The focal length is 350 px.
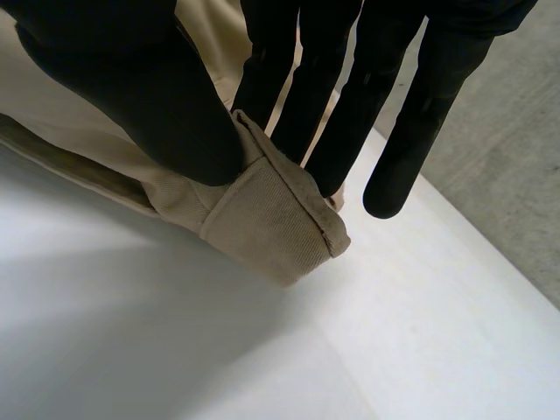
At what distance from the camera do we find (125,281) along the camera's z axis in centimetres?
15.0

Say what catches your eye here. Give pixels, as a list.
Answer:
- tan cloth [272,227]

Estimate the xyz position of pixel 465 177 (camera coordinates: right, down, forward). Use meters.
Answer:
(0.347, -0.055, 0.633)

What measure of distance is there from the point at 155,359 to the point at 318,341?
0.087 meters

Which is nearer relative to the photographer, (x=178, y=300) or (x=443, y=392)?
(x=178, y=300)

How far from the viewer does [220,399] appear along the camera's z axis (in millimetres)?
138

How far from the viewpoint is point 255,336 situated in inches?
6.58

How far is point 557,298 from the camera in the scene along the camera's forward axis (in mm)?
546

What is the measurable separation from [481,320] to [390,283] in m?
0.122

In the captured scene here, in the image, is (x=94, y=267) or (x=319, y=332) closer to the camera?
(x=94, y=267)

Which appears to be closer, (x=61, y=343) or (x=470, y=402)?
(x=61, y=343)

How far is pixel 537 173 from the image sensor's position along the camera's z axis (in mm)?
561

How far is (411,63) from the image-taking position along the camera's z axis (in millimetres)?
692

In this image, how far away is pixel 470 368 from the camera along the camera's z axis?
0.813 feet

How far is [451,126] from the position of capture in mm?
647

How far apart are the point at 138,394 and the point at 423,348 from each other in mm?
189

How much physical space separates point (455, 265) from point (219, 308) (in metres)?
0.318

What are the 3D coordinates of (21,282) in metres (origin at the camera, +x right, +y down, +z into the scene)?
(-0.097, 0.028, 0.129)
